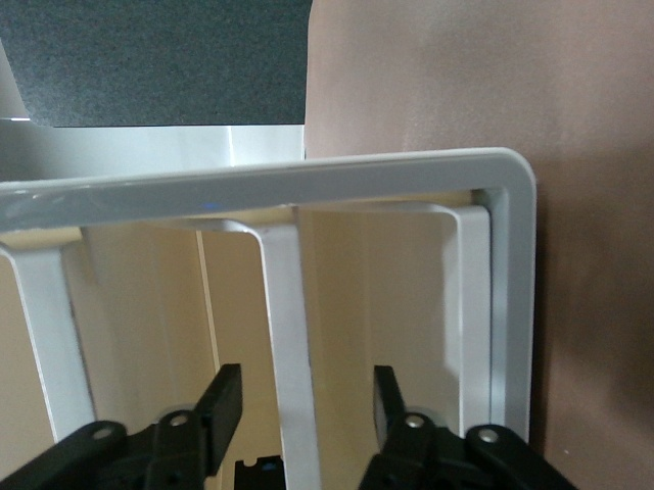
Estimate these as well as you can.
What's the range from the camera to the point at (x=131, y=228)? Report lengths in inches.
6.4 in
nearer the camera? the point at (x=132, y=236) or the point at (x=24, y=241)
the point at (x=24, y=241)
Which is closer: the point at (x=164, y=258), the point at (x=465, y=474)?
the point at (x=465, y=474)
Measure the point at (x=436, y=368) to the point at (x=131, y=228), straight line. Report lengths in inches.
5.5 in
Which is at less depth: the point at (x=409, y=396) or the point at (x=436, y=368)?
the point at (x=436, y=368)
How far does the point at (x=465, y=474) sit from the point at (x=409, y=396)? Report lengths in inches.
3.9 in
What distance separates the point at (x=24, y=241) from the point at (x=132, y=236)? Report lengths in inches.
2.2 in
